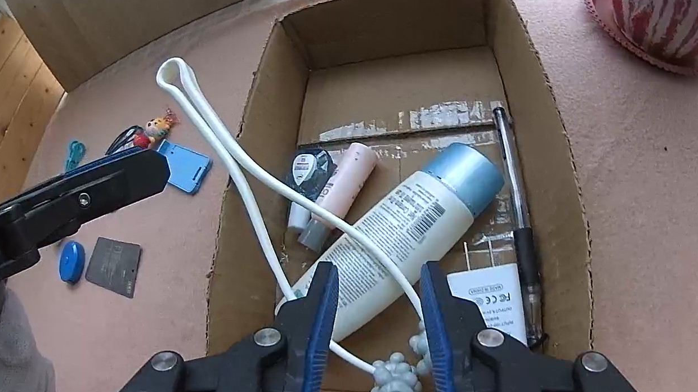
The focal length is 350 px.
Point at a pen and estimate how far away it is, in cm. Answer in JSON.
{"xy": [527, 267], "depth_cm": 16.7}
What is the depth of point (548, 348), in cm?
14.5
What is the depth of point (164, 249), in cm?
25.3
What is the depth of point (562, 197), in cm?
14.5
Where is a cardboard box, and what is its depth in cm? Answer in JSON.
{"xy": [405, 70], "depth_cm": 26.2}
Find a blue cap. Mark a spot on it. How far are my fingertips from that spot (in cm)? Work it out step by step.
Where the fingertips would meet: pixel (380, 278), depth ≈ 12.9 cm
Blue cap: pixel (465, 171), depth ≈ 18.2 cm
Ahead = object depth − fingertip depth = 18.2 − 12.9 = 5.3 cm
Right of the fingertips ≈ 4.6 cm
Down from the fingertips ≈ -4.3 cm
Total distance = √(ahead² + right² + down²) = √(5.3² + 4.6² + (-4.3)²) = 8.2 cm
